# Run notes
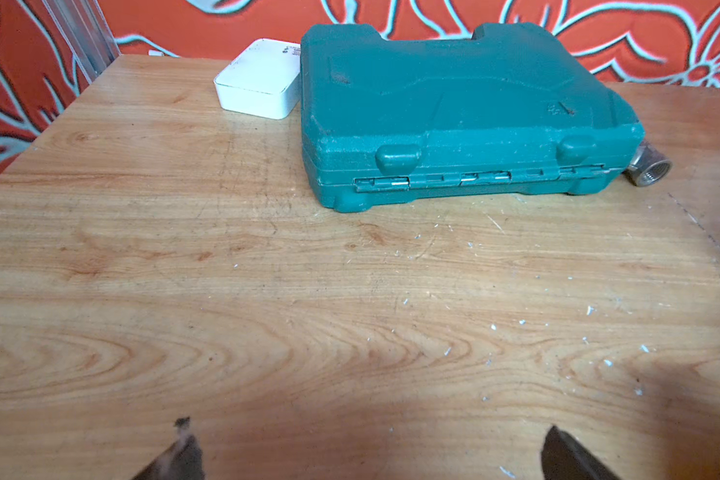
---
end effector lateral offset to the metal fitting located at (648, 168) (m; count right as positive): 0.226
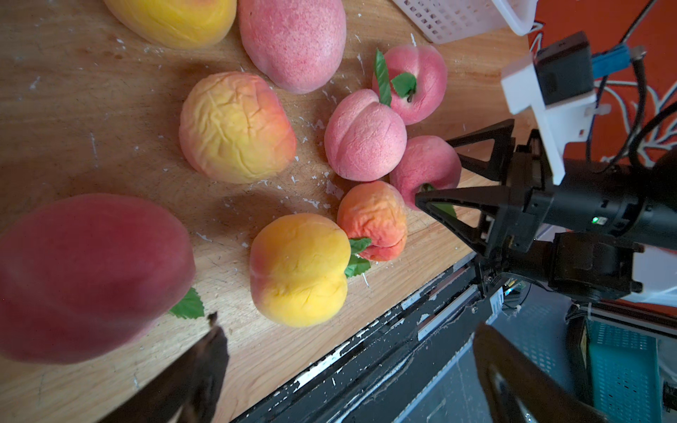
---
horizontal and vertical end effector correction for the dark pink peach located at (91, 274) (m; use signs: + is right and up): [-0.105, 0.019]
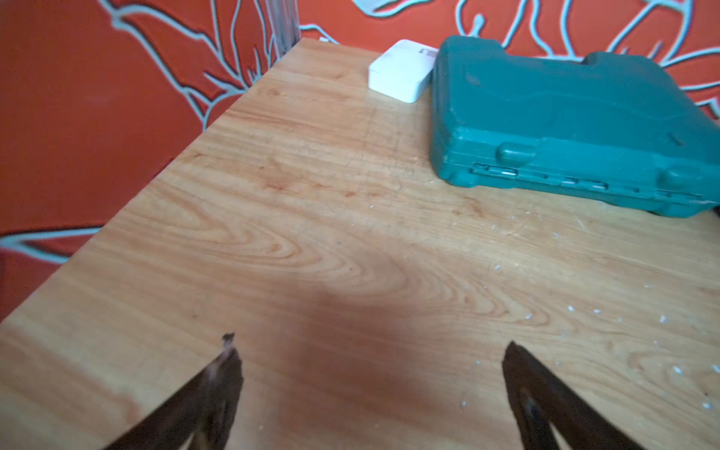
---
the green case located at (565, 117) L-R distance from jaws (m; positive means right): 0.168
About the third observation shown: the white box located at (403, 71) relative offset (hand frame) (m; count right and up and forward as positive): [0.050, 0.099, 0.294]
